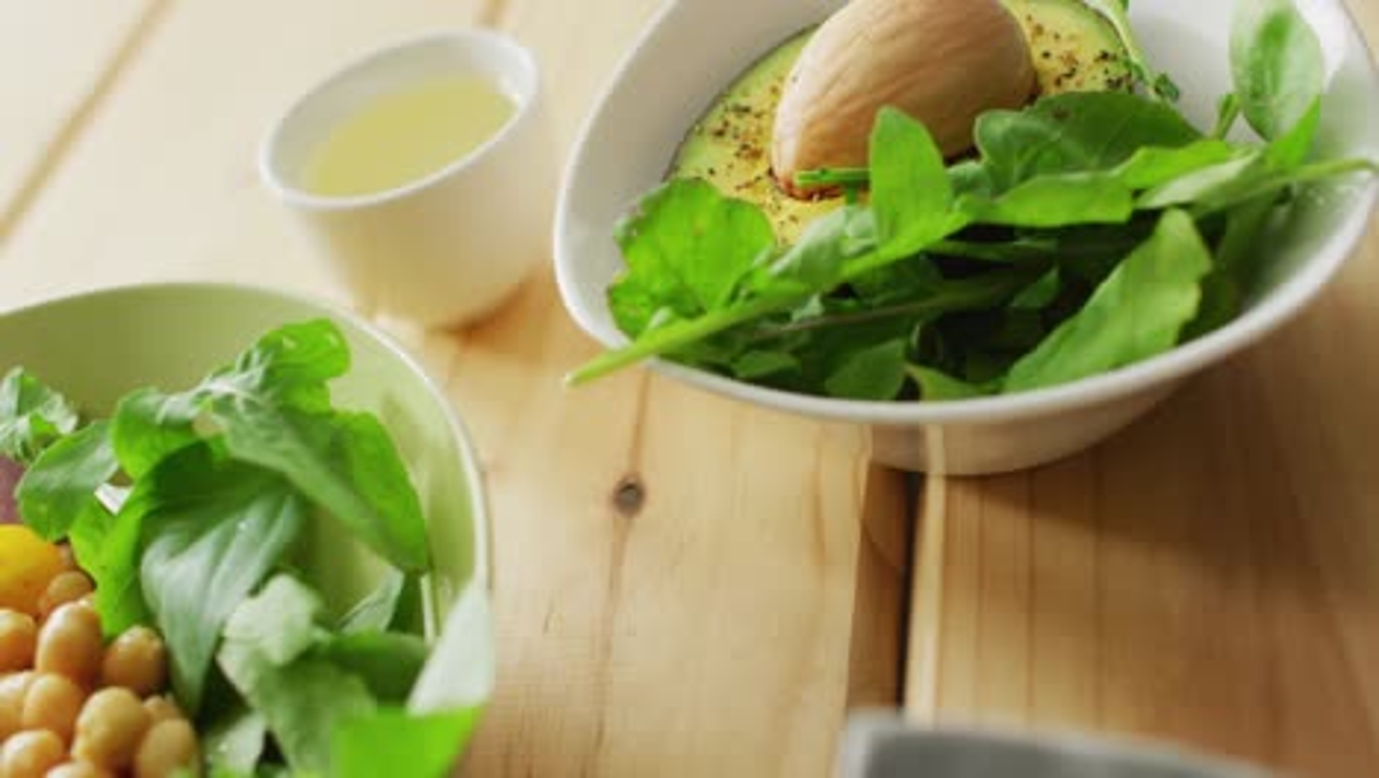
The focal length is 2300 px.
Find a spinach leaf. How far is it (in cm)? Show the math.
Position in the image: (290, 437)
Edges: (142, 390), (419, 505)
Apparent span = sqrt((419 - 142)**2 + (505 - 390)**2) = 300 px
Actual span ~ 4.4 cm
Distance from the camera = focal length * actual span / apparent span = 2300 * 4.4 / 300 = 33.7 cm
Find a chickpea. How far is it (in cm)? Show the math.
Position in the image: (72, 643)
Edges: (69, 602), (78, 682)
Apparent span = sqrt((78 - 69)**2 + (682 - 602)**2) = 81 px
Actual span ~ 1.1 cm
Distance from the camera = focal length * actual span / apparent span = 2300 * 1.1 / 81 = 31.2 cm
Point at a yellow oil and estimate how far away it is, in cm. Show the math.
Position in the image: (408, 137)
Edges: (304, 181), (505, 95)
Apparent span = sqrt((505 - 304)**2 + (181 - 95)**2) = 219 px
Actual span ~ 4.0 cm
Distance from the camera = focal length * actual span / apparent span = 2300 * 4.0 / 219 = 42.0 cm
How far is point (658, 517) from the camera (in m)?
0.365
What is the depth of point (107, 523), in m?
0.348
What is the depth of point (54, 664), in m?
0.320
